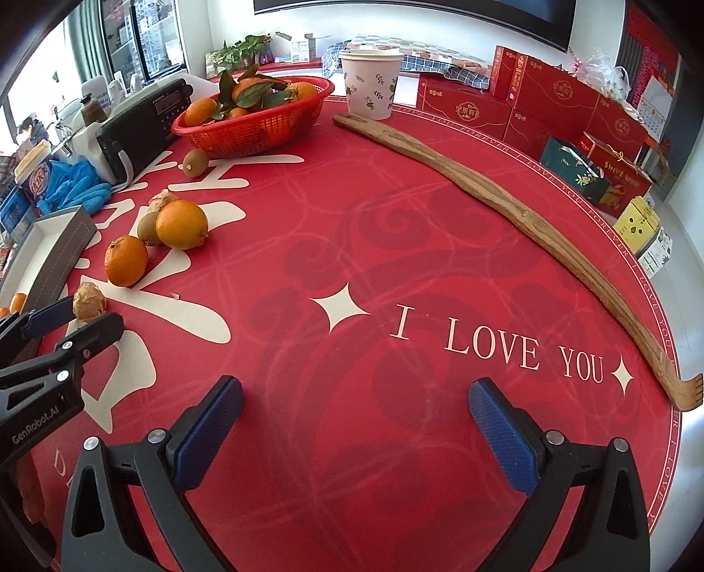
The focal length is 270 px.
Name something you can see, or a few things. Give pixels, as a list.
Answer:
- red box [621,174]

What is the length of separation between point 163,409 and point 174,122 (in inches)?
10.52

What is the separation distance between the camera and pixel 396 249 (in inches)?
6.03

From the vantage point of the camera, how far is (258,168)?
0.668 feet

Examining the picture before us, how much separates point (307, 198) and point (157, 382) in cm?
15.0

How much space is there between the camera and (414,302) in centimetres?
13.5

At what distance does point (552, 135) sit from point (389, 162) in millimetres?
1228

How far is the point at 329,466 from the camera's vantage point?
0.095 meters

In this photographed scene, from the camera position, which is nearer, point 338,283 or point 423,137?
point 338,283

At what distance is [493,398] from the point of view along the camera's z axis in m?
0.088

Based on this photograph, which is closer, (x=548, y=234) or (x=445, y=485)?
(x=445, y=485)

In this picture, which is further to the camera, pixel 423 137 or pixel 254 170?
pixel 423 137

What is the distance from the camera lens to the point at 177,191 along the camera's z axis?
0.195m

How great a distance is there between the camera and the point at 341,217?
0.548 ft

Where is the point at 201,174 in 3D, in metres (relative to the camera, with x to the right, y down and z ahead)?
(-0.144, -0.119, 0.206)

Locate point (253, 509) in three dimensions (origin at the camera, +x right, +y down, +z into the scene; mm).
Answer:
(-42, 87, 83)

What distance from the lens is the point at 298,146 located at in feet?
0.734

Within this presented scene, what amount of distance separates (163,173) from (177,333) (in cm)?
21.6
